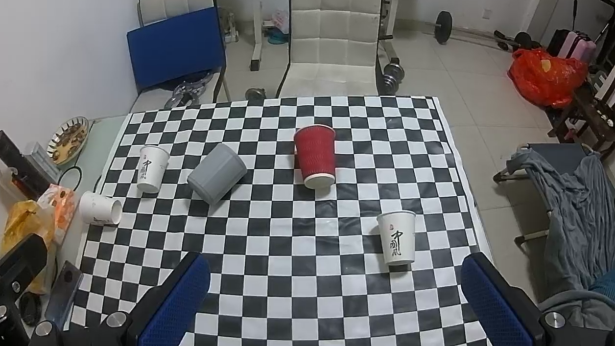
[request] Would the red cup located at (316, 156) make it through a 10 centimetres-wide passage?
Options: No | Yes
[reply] Yes
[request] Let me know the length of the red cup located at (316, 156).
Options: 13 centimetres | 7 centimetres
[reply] 13 centimetres
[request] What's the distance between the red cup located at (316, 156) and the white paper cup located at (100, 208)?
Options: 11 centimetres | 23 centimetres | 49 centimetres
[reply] 49 centimetres
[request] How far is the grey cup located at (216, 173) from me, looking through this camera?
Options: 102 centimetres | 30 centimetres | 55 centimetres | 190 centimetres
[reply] 55 centimetres
